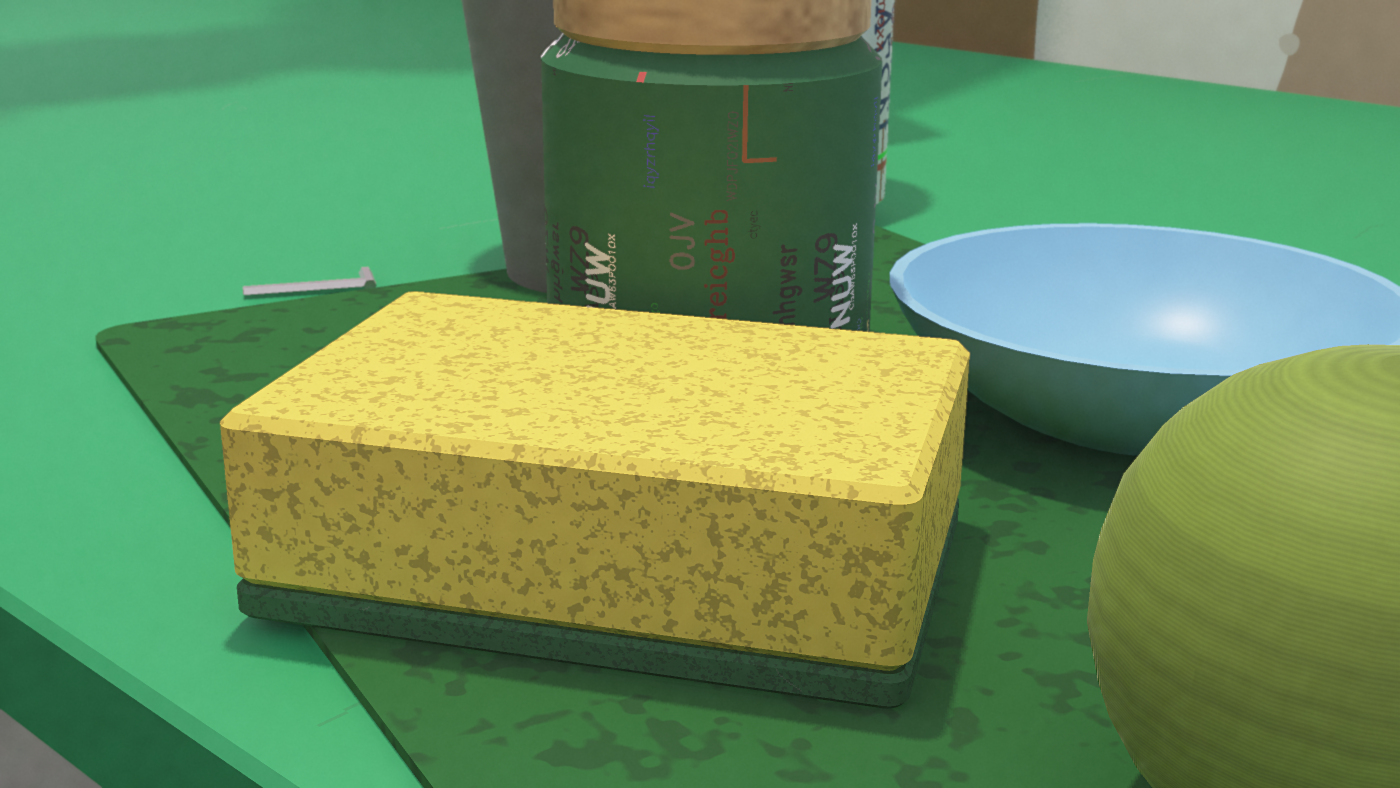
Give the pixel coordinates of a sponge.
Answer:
[610,492]

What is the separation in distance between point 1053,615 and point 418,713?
0.108 metres

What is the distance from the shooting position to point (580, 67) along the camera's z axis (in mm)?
318

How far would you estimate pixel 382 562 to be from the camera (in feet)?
0.861

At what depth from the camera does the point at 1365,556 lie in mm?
175

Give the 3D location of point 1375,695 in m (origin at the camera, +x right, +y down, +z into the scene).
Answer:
(0.072, 0.032, 0.174)

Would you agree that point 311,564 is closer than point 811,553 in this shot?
No

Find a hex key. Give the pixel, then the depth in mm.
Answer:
[311,287], 455 mm

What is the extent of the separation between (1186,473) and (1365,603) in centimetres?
2.8

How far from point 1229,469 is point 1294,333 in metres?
0.206

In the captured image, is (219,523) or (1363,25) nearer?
(219,523)

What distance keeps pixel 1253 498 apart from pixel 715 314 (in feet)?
0.499

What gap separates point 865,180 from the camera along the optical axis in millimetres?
333

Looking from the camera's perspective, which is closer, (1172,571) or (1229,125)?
(1172,571)

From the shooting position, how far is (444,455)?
25.3cm

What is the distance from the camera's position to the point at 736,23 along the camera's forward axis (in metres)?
0.306

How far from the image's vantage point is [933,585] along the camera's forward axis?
0.906 feet

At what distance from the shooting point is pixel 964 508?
31.9 centimetres

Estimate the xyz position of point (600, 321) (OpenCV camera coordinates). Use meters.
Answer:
(-0.019, -0.014, 0.309)
